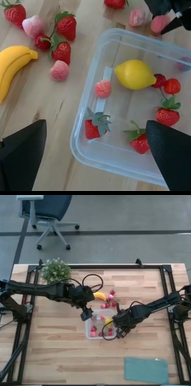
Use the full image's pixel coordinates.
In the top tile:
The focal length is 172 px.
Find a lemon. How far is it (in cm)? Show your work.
Location: (135, 74)
Edge pixels: (119, 82), (149, 67)
Span in pixels = sqrt((149 - 119)**2 + (82 - 67)**2) = 34 px
Physical span ~ 4.7 cm
Distance from the camera = focal length * physical span / span in pixels = 172 * 4.7 / 34 = 23.8 cm
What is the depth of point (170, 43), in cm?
29.8
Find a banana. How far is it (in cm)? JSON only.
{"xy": [4, 73], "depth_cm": 23.2}
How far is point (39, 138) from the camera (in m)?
0.090
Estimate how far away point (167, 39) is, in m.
0.300
